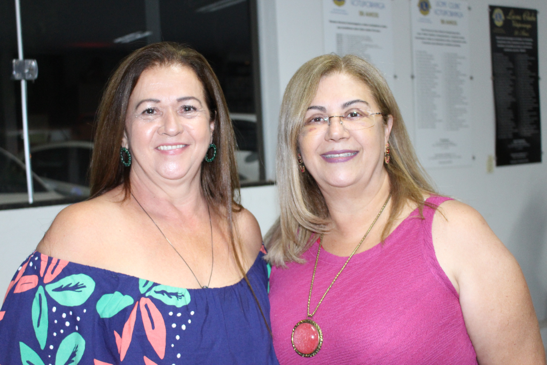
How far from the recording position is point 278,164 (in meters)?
1.90

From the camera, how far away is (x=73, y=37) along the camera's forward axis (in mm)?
2592

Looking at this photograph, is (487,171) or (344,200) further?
(487,171)

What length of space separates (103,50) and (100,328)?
6.19ft

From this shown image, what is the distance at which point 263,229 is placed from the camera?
2.91 metres

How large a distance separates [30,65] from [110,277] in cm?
152

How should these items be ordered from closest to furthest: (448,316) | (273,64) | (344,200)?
(448,316)
(344,200)
(273,64)

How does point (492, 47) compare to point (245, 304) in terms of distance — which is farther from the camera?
point (492, 47)

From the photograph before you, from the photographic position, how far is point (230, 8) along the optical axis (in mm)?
3041

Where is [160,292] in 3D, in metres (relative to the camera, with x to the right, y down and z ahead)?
(-0.36, 0.35, 1.45)

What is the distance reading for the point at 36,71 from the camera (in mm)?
2396

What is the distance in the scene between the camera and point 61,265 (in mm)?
1377

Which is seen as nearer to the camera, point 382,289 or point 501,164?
point 382,289

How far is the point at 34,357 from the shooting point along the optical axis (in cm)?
134

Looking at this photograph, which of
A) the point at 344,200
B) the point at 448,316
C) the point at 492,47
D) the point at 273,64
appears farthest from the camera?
the point at 492,47

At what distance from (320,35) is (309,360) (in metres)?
2.13

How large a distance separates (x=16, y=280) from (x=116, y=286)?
309 millimetres

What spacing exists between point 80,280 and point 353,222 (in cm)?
97

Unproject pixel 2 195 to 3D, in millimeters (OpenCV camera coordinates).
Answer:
(-1378, 68, 2324)

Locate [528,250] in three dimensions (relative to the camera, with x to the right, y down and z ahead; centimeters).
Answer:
(221, 59, 396)

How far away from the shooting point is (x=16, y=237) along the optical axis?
2.21 m

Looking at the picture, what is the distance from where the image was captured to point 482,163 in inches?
148

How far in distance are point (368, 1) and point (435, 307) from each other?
2.37 meters
